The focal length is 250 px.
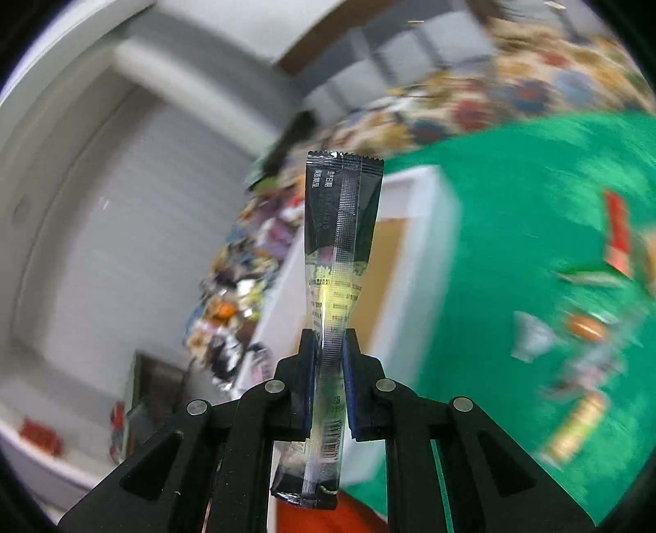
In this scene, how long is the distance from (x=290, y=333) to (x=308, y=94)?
1.401m

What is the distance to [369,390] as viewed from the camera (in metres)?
0.077

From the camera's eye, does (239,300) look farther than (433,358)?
Yes

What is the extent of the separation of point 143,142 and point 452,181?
220.4cm

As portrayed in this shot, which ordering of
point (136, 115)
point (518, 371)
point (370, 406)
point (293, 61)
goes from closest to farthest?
point (370, 406)
point (518, 371)
point (293, 61)
point (136, 115)

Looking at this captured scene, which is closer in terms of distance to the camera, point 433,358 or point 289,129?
point 433,358

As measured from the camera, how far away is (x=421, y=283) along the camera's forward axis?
29.8 cm

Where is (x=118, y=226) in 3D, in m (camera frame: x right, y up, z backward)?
(-1.656, 0.356, -1.506)

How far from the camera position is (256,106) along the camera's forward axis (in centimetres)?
146.4

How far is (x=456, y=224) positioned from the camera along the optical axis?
36.8 centimetres

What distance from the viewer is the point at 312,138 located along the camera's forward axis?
4.802 ft

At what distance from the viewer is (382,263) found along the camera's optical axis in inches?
17.50

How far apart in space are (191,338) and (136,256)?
3.120ft

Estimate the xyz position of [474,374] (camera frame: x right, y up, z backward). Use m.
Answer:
(0.182, -0.125, -0.249)

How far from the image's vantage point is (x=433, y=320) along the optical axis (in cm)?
32.5

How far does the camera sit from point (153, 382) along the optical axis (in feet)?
5.983

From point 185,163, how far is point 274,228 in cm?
138.4
